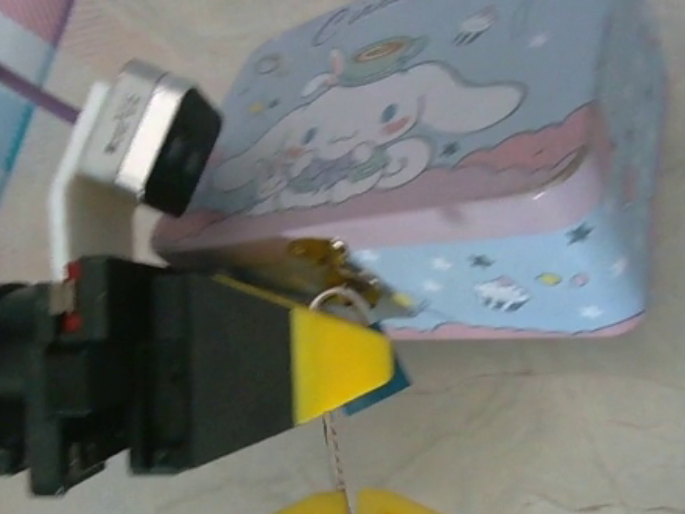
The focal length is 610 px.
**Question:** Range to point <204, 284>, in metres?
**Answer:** 0.184 m.

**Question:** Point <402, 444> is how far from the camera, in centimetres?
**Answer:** Point <402, 444> sits about 26.1 cm away.

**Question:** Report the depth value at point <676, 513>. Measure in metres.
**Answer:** Maybe 0.192 m.

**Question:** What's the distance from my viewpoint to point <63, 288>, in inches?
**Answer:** Maybe 6.7 in.

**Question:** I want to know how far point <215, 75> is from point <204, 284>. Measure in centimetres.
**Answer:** The distance is about 32.4 cm.

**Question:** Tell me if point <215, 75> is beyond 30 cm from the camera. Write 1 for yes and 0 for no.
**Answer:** 1

